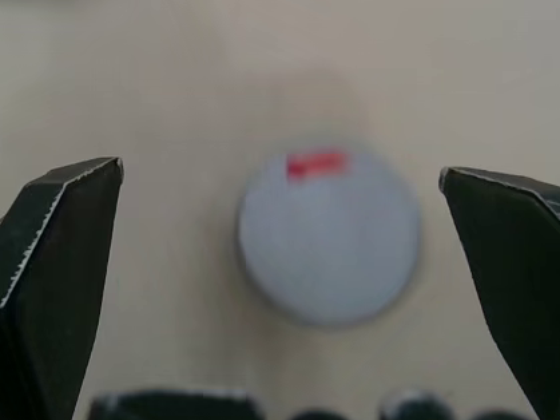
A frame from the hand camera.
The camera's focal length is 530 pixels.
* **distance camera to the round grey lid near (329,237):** 13 cm
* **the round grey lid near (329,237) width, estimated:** 5 cm
